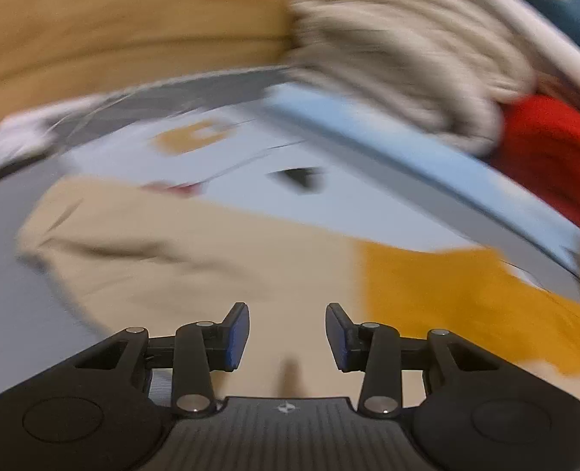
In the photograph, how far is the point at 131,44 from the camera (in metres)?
0.49

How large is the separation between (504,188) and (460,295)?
37.0 centimetres

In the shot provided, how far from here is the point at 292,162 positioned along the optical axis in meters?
0.42

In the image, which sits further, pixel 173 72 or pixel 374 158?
pixel 173 72

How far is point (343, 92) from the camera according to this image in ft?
2.18

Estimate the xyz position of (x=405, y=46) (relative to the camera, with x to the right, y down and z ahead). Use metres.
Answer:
(0.236, -0.387, 0.544)

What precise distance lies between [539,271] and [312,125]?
45.1 cm

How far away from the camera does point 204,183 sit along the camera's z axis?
0.34 metres

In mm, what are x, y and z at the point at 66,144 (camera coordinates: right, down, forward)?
(-304, -123, 345)

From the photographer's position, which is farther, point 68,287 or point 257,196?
point 257,196

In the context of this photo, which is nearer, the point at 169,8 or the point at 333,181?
the point at 333,181

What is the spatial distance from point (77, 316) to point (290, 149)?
1.144 ft

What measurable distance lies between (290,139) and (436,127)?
31.9cm

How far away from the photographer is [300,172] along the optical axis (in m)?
0.40

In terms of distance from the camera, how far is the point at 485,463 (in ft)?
0.12

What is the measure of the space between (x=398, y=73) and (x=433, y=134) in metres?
0.16

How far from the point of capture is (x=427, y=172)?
0.49 meters

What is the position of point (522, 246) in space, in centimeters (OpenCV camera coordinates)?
(37.0, 1.9, 41.2)

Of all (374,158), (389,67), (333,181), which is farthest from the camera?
(389,67)

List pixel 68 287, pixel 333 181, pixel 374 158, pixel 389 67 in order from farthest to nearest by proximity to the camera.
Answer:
pixel 389 67
pixel 374 158
pixel 333 181
pixel 68 287

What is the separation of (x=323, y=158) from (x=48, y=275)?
0.37 m

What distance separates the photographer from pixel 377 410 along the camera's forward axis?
2.30 inches

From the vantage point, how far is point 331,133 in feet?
1.73
